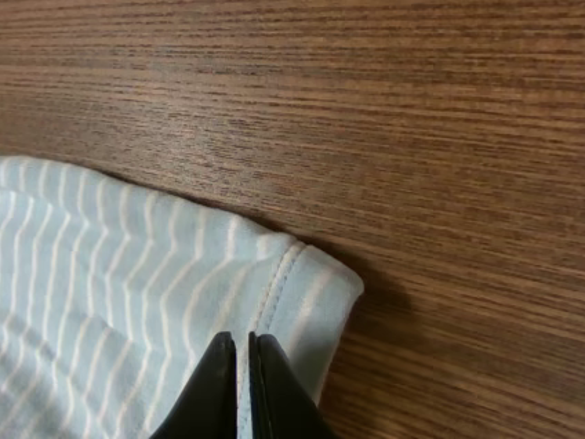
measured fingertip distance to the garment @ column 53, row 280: 10 cm
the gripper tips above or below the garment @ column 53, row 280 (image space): below
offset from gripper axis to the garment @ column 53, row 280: left: 7 cm, down: 3 cm
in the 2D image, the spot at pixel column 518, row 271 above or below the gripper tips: above
